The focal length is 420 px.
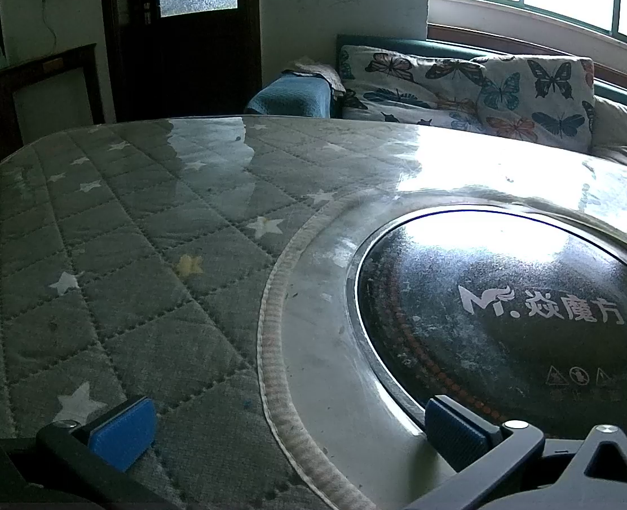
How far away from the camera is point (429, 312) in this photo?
0.717ft

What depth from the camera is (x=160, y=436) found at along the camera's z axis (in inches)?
5.73

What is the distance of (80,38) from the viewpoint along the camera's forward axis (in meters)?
1.865

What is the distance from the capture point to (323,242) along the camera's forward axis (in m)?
0.270

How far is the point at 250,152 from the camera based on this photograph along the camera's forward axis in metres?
0.416

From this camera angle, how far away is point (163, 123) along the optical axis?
1.757 ft

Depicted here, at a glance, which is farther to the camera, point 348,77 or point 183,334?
point 348,77

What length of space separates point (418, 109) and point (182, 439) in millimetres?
1648

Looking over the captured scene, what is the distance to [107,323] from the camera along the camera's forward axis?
0.654 feet

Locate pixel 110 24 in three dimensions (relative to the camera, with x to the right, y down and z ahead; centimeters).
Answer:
(-105.2, -127.3, 183.3)

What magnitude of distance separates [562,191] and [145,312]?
1.258 feet

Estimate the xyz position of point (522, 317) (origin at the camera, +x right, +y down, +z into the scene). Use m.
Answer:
(0.118, 0.032, 0.215)

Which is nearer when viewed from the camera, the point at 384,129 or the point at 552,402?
the point at 552,402

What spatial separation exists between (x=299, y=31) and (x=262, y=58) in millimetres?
224

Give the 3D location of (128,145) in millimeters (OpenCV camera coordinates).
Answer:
(-219, -137, 464)

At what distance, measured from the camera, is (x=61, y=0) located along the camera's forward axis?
1.729 metres

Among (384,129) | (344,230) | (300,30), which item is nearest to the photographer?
(344,230)

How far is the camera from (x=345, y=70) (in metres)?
1.684

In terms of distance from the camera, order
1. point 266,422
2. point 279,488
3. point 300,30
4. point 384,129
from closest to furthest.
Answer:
point 279,488 < point 266,422 < point 384,129 < point 300,30

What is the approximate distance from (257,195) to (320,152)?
0.115 meters

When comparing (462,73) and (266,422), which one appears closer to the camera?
(266,422)

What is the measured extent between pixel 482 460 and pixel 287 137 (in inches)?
16.81

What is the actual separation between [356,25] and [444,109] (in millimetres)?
591
